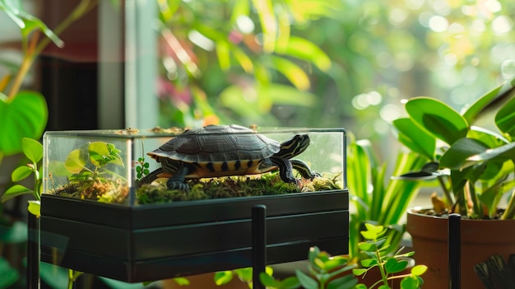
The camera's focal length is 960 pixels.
Q: Check which is bigger: the glass terrarium at (191,198) or the turtle shell at (219,151).
A: The glass terrarium
Q: I'd like to know the width of the small green plant inside terrarium at (92,174).
A: Approximately 0.09 metres
Q: What is the Euclidean distance between the glass terrarium at (191,198) and the turtle shell at (219,151)?
A: Approximately 0.08 metres
Q: Give an estimate of the overall length of the black planter box at (188,234).
A: Approximately 0.38 metres
Q: i need the depth for the black planter box at (188,234)
A: Approximately 1.17 metres
